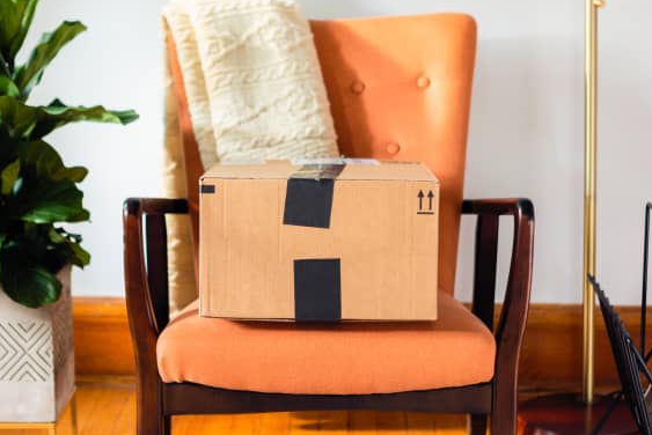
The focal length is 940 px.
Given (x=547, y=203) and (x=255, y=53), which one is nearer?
(x=255, y=53)

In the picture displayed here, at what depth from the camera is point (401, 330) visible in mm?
1505

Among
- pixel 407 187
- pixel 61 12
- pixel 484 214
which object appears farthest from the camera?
pixel 61 12

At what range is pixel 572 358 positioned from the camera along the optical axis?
2.31 meters

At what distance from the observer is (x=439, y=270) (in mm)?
1888

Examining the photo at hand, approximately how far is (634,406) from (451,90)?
0.72 metres

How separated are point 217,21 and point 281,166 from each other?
457 mm

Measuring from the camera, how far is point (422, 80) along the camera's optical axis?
6.50 ft

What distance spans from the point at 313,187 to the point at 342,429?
84 cm

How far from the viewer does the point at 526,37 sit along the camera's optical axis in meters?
2.21

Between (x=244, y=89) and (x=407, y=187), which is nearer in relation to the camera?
(x=407, y=187)

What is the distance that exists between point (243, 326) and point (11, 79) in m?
0.64

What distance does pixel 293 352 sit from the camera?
4.83ft

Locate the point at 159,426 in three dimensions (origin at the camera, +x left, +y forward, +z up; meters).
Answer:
(0.27, 1.54, -0.34)

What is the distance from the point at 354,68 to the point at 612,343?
77cm

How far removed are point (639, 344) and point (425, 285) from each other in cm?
99

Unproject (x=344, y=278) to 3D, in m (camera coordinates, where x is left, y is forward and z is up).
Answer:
(-0.03, 1.47, -0.10)

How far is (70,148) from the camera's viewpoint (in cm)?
231

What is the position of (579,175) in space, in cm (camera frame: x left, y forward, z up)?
(-61, 227, 10)

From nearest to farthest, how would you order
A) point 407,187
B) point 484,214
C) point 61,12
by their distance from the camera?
point 407,187, point 484,214, point 61,12

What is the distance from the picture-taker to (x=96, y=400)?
227 centimetres

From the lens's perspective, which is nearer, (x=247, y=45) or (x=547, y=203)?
(x=247, y=45)

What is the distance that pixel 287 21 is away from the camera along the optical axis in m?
1.95
